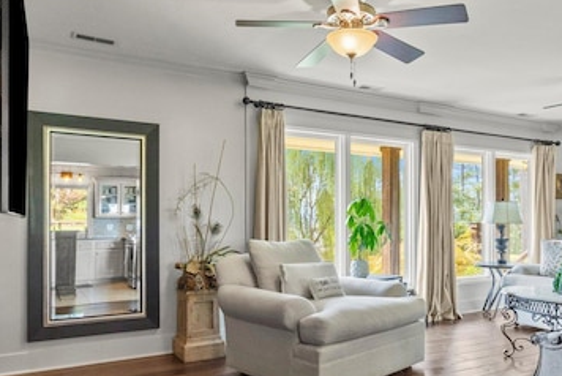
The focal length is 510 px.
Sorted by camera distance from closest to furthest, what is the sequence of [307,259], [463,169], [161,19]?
[161,19] → [307,259] → [463,169]

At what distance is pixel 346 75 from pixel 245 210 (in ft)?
5.25

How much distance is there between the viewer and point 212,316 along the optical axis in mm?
4358

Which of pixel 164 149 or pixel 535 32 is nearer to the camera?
pixel 535 32

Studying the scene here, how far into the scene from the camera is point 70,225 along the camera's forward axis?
4156mm

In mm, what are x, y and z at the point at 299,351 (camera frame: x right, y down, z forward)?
(121, 1028, 3201)

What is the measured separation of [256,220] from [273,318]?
1.56 meters

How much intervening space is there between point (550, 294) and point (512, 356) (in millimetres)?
645

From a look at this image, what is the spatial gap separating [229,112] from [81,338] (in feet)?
7.40

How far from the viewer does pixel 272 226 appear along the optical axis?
15.5ft

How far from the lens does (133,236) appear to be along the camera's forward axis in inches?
171

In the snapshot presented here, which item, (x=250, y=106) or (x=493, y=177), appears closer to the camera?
(x=250, y=106)

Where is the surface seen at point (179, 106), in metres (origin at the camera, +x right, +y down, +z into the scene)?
(-0.87, -0.71, 4.57)

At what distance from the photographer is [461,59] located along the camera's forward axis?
4.25 metres

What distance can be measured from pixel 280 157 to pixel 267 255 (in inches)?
45.3

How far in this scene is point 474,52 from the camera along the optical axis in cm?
408

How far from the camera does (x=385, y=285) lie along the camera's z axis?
13.0ft

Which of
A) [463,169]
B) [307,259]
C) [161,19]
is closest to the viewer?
[161,19]

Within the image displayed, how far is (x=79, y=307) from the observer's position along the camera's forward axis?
416 cm

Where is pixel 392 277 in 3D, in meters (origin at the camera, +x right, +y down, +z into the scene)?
(1.17, 0.93, 5.25)

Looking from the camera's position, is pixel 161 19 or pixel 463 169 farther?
pixel 463 169

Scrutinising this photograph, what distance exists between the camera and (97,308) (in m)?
4.21

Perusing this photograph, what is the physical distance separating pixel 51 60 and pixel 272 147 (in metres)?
1.91
